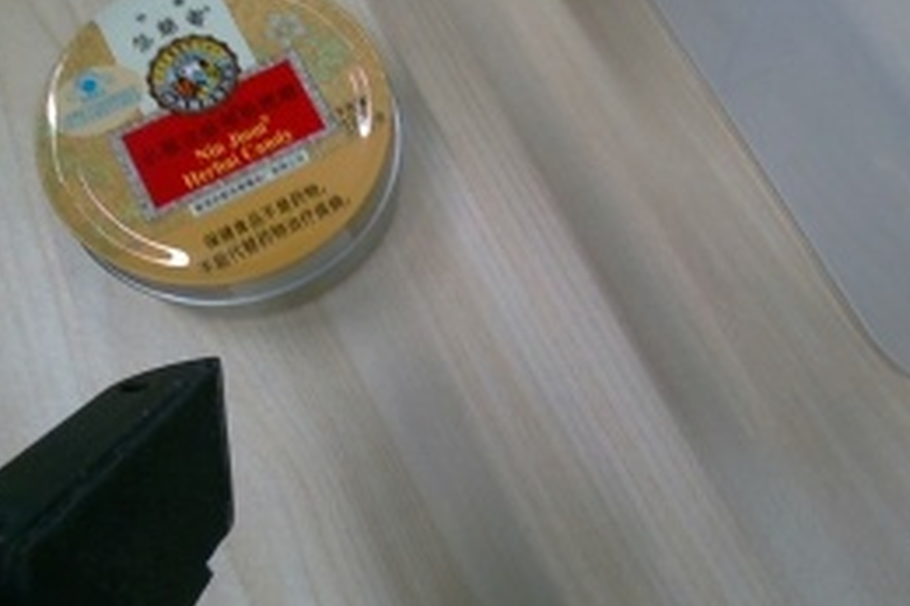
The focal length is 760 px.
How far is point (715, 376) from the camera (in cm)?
16.4
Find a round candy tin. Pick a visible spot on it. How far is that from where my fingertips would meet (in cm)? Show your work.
Where the fingertips would meet: at (559, 376), depth ≈ 11.2 cm
Round candy tin: at (218, 134), depth ≈ 15.0 cm
Ahead = object depth − fingertip depth = 15.0 − 11.2 = 3.8 cm
Right of the fingertips ≈ -6.4 cm
Down from the fingertips ≈ -4.6 cm
Total distance = √(ahead² + right² + down²) = √(3.8² + (-6.4)² + (-4.6)²) = 8.7 cm
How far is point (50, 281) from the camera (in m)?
0.16
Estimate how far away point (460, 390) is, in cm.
16.2
